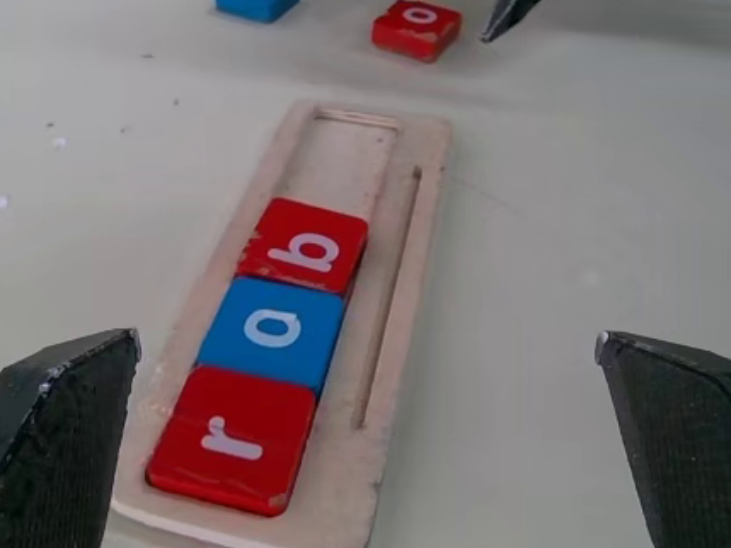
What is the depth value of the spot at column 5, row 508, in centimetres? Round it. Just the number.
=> 6
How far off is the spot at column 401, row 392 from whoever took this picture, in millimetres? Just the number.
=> 172
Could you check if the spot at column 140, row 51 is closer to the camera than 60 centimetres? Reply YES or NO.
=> YES
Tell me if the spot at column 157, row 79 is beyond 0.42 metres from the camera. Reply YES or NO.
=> NO
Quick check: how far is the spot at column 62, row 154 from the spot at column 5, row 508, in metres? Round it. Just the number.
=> 0.20
